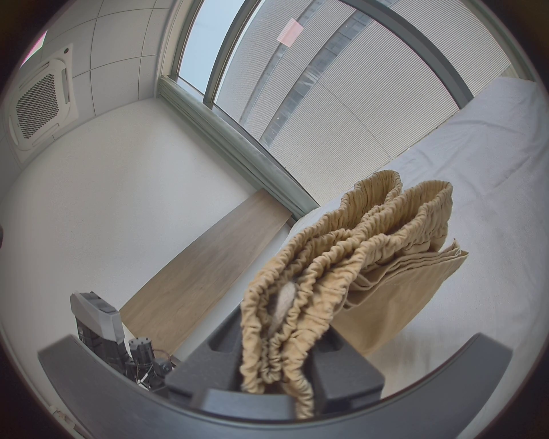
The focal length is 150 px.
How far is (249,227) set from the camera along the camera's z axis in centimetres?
116.6

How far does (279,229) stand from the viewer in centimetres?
128.3

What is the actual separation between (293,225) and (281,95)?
1153 millimetres

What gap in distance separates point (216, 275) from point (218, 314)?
0.831 ft

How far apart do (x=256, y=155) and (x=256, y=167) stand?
106 mm

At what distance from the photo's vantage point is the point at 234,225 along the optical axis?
1118 mm

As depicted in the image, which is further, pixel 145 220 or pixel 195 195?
pixel 195 195

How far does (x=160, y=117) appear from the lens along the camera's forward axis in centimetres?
125.5

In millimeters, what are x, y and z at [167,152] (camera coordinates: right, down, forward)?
(-1003, -633, 1138)

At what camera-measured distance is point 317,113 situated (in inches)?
36.55

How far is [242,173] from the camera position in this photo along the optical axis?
56.20 inches

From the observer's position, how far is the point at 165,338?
0.57m

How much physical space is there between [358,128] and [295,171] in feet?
2.12

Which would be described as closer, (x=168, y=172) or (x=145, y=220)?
(x=145, y=220)

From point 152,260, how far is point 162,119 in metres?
1.58

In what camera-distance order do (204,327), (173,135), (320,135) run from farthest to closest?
(173,135)
(320,135)
(204,327)

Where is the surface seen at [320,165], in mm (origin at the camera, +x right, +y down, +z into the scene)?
(388, -446, 1154)

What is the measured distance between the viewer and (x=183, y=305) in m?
0.72

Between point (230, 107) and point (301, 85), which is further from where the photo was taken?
point (230, 107)

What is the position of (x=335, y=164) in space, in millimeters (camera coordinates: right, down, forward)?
(488, -435, 1073)

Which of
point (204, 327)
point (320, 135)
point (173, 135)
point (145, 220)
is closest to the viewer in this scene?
point (204, 327)

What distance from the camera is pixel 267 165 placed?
1226 millimetres

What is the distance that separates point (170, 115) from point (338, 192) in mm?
2084
